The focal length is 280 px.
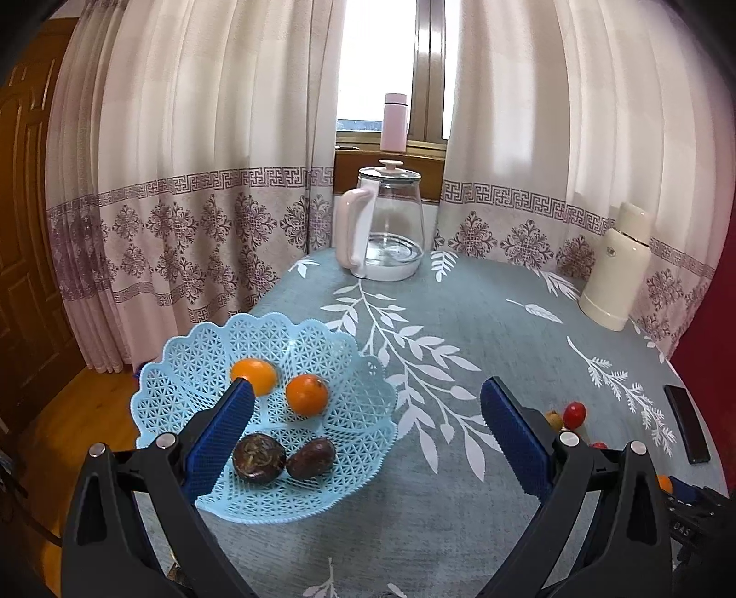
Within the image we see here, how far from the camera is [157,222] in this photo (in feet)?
2.39

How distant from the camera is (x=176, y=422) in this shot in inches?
7.22

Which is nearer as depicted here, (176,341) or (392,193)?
(176,341)

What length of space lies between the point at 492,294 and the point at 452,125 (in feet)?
1.21

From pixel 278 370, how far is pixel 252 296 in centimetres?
58.1

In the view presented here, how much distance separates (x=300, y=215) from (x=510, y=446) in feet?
2.18

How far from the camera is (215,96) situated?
51.5cm

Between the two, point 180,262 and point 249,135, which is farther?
point 180,262

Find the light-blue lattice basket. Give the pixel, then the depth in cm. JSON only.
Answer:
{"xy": [221, 349], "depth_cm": 26.1}

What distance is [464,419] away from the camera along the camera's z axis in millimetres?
253

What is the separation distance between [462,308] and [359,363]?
23.4cm

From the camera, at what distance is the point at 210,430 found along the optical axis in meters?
0.07

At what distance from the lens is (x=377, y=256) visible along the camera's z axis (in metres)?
0.51

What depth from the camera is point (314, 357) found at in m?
0.28

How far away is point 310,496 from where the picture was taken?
0.517 ft

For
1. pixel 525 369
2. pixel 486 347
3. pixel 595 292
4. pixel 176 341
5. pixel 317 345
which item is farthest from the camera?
pixel 595 292

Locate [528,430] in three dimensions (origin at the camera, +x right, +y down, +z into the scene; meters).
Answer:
(0.051, 0.040, 0.071)

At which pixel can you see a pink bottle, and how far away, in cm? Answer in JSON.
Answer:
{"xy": [394, 122], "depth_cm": 59.3}

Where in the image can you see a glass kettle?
(384,225)

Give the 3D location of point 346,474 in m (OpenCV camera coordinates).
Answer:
(-0.014, 0.124, 0.175)
